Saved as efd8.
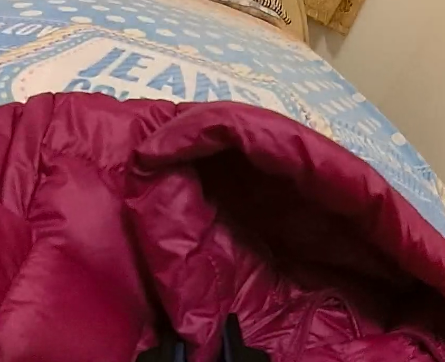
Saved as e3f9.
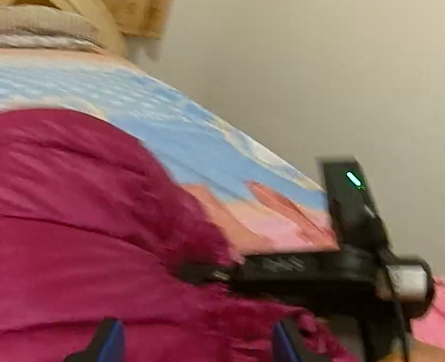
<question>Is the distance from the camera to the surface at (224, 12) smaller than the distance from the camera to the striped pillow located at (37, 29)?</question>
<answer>no</answer>
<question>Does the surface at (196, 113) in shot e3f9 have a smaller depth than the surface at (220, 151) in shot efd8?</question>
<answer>no</answer>
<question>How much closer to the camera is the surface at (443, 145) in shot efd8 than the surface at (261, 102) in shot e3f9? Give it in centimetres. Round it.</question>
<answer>50 centimetres</answer>
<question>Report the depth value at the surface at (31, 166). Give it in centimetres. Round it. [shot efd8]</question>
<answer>11 centimetres</answer>
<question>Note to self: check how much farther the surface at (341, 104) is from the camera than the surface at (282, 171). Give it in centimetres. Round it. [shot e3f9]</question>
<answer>71 centimetres</answer>
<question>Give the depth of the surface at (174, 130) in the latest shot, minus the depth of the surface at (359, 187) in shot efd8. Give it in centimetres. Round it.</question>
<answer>53 centimetres</answer>
